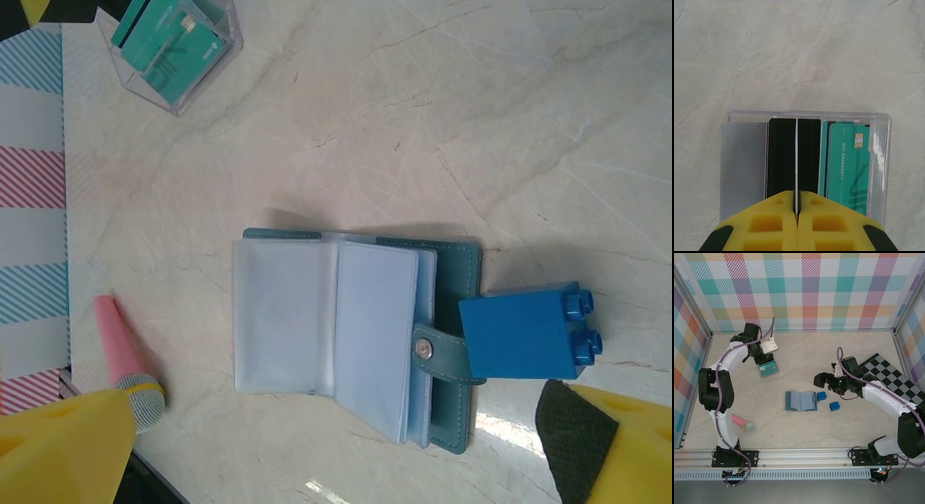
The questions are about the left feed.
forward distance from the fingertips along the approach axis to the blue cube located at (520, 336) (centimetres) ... 5.6
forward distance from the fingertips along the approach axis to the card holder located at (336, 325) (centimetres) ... 12.6
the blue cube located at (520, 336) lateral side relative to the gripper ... right
